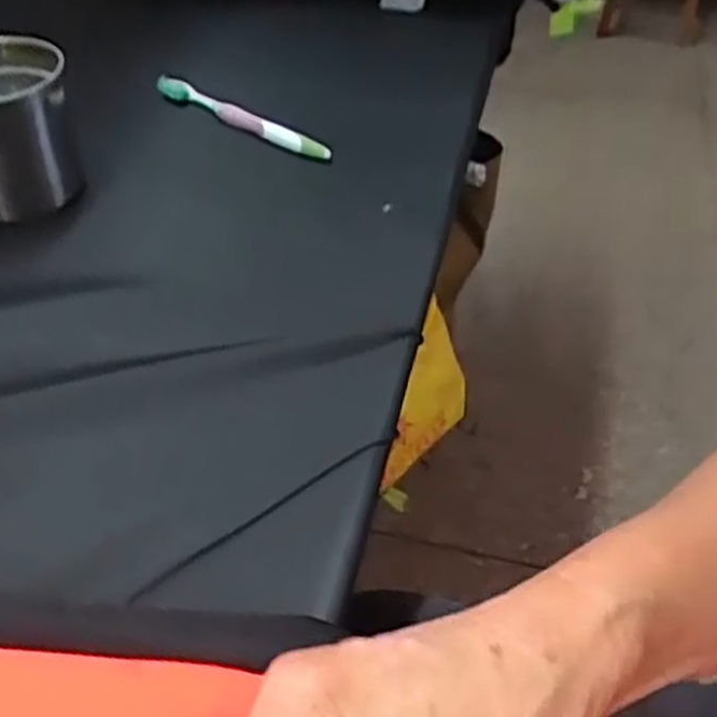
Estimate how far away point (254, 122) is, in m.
0.696
